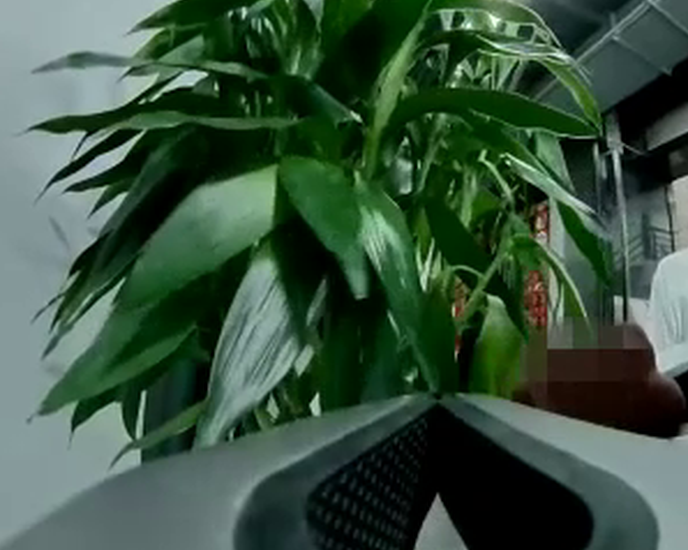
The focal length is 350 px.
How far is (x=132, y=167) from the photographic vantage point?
0.360m

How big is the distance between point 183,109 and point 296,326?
0.737 ft

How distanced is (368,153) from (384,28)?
0.381 feet

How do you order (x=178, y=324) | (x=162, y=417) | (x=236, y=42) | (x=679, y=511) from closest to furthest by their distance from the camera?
(x=679, y=511), (x=178, y=324), (x=236, y=42), (x=162, y=417)

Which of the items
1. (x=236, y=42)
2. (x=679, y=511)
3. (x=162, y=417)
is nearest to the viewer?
(x=679, y=511)

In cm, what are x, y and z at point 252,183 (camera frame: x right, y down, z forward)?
(-6.0, -5.8, 22.5)

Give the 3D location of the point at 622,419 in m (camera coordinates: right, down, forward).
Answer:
(0.107, 0.063, 0.108)

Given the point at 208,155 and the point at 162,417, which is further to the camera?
the point at 162,417

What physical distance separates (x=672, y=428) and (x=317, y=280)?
0.665ft

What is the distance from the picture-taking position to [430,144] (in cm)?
32.9

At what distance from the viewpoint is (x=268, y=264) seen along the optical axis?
0.694 feet

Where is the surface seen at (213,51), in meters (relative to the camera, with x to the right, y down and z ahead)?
(-0.165, -0.252, 0.364)

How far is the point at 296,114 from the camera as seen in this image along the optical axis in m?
0.309

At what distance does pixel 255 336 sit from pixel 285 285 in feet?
0.110

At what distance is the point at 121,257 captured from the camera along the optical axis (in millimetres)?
278

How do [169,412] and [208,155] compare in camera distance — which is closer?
[208,155]

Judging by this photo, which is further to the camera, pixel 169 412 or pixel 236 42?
pixel 169 412

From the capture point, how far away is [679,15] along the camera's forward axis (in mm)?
1015

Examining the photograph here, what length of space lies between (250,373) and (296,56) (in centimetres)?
30.1

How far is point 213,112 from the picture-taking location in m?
0.293

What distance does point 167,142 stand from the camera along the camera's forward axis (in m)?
0.299

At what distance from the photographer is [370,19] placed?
255 mm

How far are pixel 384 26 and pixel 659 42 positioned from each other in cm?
241.1
